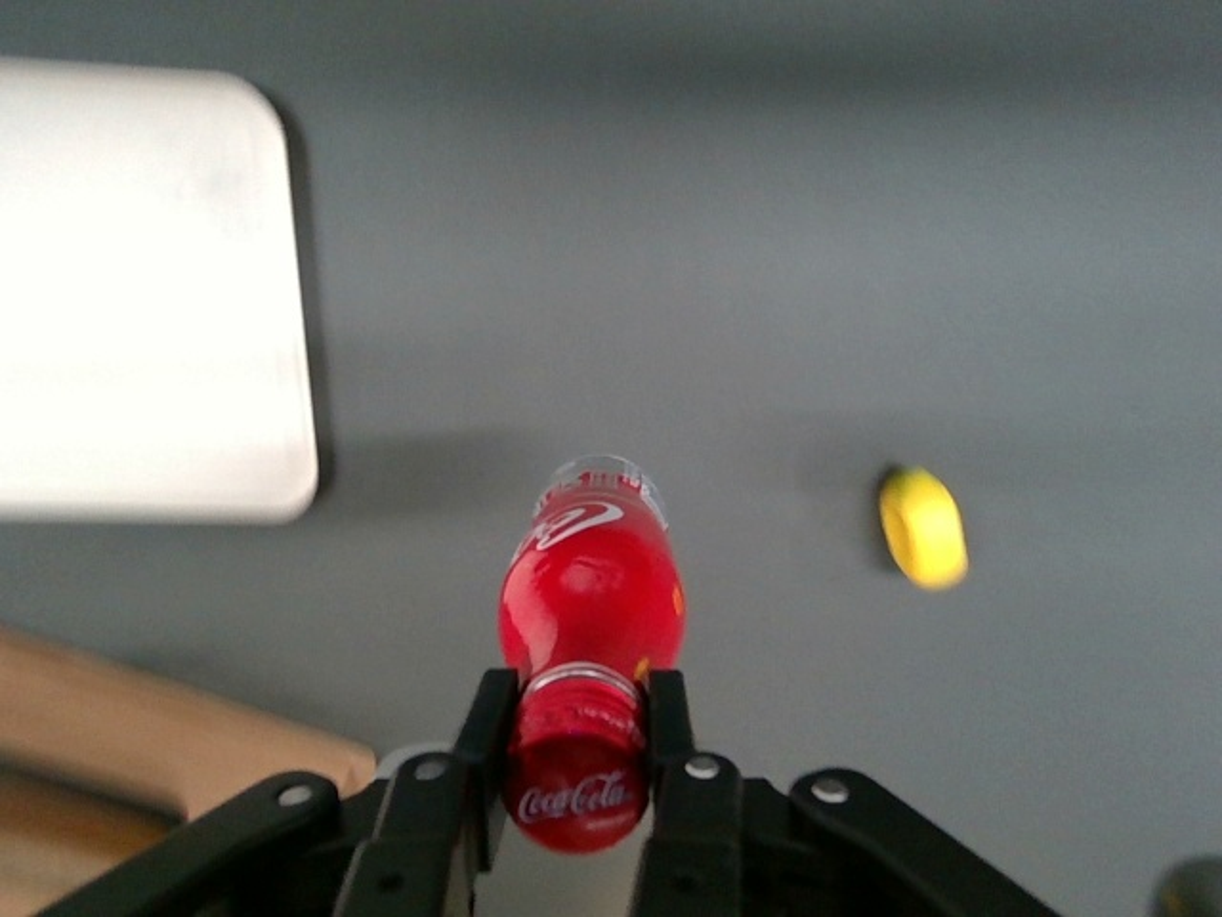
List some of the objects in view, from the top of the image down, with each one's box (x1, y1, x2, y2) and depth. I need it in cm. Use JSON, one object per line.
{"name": "white tray", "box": [0, 59, 317, 522], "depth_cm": 45.7}
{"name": "yellow object", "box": [878, 468, 968, 590], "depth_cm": 48.6}
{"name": "wooden object", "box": [0, 629, 376, 820], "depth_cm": 48.5}

